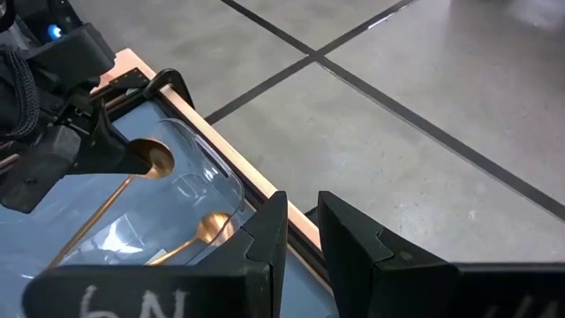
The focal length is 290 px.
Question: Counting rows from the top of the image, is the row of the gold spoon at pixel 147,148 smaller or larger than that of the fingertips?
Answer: The row number is smaller for the gold spoon at pixel 147,148.

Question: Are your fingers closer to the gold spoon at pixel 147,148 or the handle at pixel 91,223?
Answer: The jaws are nearer to one of the gold spoon at pixel 147,148 and the handle at pixel 91,223, namely the gold spoon.

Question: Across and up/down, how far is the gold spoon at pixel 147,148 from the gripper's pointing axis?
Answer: Aligning the claw with the gold spoon at pixel 147,148 in the gripper's own frame takes 5.6 inches to the left and 1.4 inches down.

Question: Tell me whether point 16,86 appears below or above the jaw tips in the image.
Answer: Point 16,86 appears above the jaw tips in the image.

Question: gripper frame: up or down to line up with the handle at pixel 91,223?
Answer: In the tool frame, pointing straight at the handle at pixel 91,223 requires the gripper to move down.

